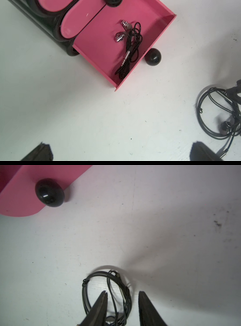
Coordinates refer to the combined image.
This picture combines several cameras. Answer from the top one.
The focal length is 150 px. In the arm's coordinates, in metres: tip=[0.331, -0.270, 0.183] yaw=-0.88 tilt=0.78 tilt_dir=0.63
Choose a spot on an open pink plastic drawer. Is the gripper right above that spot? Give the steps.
Open pink plastic drawer: at (100, 45)
Where the gripper would land: (117, 128)
Gap right in the picture ≈ -0.033 m
Gap up in the picture ≈ 0.143 m
Picture right, in the arm's axes = (cos(yaw), sin(yaw)) = (cos(-0.88), sin(-0.88)) = (0.637, -0.771)
Picture up, in the arm's axes = (-sin(yaw), cos(yaw)) = (0.771, 0.637)
Move = gap right × picture right + gap up × picture up = -0.033 × (0.637, -0.771) + 0.143 × (0.771, 0.637) = (0.089, 0.117) m
Goal = tip + move = (0.331, -0.270) + (0.089, 0.117) = (0.420, -0.153) m
Distance to move = √(0.089² + 0.117²) = 0.147 m
Lined up (within 0.02 m)? 0.147 ≥ 0.02, so no
